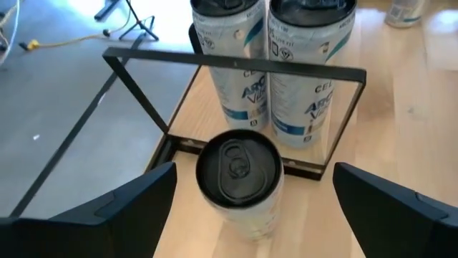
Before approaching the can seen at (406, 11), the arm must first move 27.6 cm right and 11.1 cm up.
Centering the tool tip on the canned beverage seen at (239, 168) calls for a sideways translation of 0.5 cm left.
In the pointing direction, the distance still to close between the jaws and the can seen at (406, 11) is 32.5 cm.
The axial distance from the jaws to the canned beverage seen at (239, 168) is 3.1 cm.
